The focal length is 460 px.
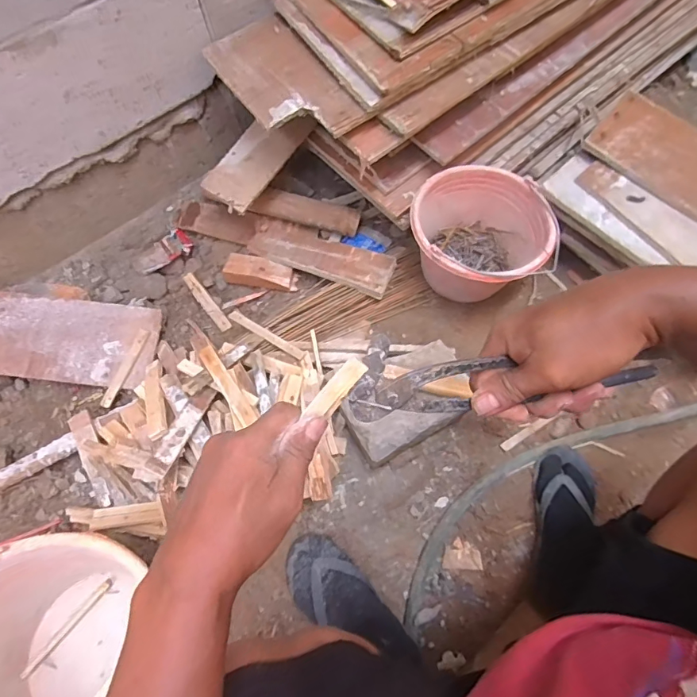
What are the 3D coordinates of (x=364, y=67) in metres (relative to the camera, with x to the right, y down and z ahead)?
(0.026, -0.457, 0.745)

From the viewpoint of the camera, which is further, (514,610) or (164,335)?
(164,335)

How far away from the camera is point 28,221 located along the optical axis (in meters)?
0.898

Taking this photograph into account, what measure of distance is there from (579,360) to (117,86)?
0.894 meters

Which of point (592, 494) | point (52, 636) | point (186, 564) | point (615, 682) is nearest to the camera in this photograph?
point (186, 564)

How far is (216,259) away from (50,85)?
16.17 inches

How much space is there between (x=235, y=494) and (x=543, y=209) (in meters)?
0.802

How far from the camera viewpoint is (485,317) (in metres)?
0.949

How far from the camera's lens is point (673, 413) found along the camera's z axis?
0.883 meters

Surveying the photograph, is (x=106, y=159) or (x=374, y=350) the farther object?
(x=106, y=159)

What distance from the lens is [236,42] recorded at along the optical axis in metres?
0.845

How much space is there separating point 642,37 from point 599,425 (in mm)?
949

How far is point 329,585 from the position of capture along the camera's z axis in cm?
69.8

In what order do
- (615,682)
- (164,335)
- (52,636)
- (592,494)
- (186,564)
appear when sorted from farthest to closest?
(164,335) → (592,494) → (52,636) → (615,682) → (186,564)

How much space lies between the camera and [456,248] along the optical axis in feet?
3.137

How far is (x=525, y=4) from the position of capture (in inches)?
31.64

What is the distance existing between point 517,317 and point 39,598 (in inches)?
33.33

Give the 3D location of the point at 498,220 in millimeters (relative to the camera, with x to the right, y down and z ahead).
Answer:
(307, -263, 942)

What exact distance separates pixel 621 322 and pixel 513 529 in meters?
0.637

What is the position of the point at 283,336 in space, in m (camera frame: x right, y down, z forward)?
(-0.128, -0.024, 0.894)

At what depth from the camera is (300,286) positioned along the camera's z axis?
38.97 inches

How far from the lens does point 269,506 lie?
26.9 cm

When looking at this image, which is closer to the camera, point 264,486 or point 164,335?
point 264,486
